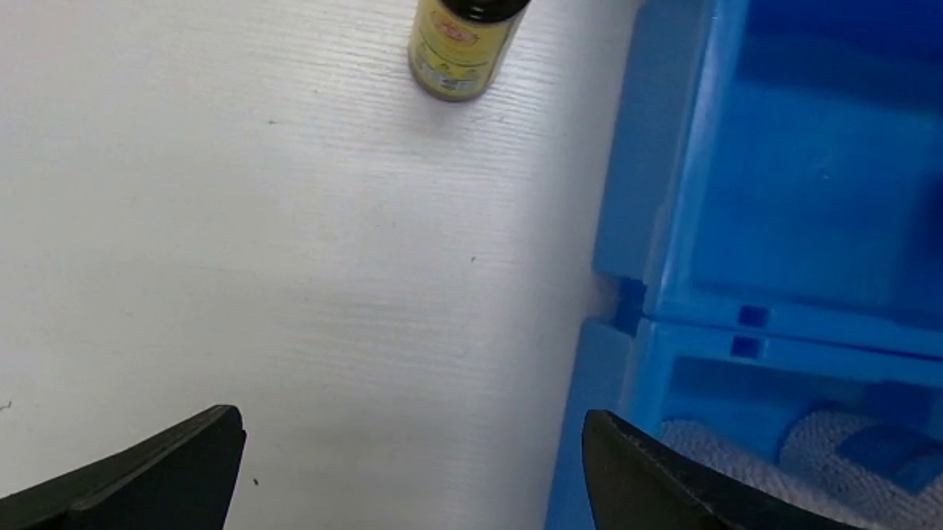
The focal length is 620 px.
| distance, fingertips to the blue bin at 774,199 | 26.2 centimetres. |
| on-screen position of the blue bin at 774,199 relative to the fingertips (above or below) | Above. |
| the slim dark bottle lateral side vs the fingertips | Right. |
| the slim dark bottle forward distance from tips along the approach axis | 12.4 centimetres. |
